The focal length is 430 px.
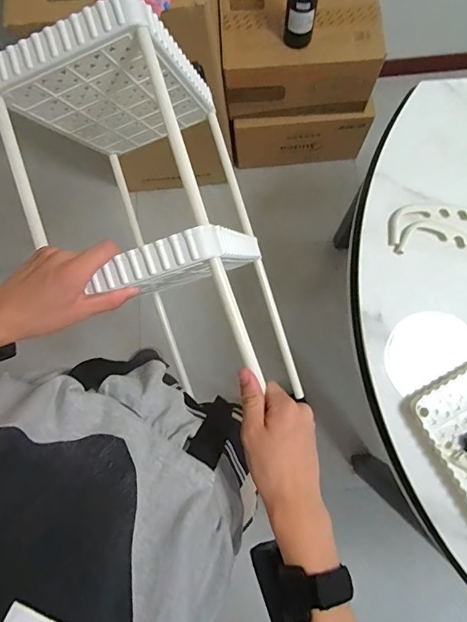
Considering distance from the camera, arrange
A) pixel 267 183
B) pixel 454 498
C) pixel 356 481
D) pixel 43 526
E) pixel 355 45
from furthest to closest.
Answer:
pixel 267 183 > pixel 356 481 > pixel 355 45 > pixel 454 498 > pixel 43 526

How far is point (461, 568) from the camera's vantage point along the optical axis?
0.639m

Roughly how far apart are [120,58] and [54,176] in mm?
1220

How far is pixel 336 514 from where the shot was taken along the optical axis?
1395 mm

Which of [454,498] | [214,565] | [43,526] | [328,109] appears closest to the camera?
[43,526]

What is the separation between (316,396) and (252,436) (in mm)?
1116

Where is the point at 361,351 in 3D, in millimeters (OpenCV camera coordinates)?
(208, 65, 695)

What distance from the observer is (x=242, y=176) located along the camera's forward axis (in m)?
1.564

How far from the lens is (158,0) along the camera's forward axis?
0.734 m

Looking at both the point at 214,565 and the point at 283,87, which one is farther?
the point at 283,87

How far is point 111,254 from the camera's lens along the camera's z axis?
407 millimetres

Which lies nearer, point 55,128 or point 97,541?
point 97,541

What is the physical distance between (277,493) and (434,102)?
2.306 ft

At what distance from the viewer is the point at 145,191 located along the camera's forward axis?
150.5 centimetres

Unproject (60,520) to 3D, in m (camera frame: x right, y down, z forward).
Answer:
(-0.113, 0.136, 0.293)

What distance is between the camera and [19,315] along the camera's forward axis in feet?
1.284

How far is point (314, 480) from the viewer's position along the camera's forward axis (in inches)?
15.25

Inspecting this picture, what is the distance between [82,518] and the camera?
0.303 meters

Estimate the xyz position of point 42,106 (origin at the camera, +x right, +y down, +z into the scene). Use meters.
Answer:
(-0.222, -0.239, 0.486)

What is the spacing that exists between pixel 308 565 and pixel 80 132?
0.562 metres

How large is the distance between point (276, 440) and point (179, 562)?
0.118 meters

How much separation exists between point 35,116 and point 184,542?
47.8 centimetres

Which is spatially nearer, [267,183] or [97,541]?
[97,541]
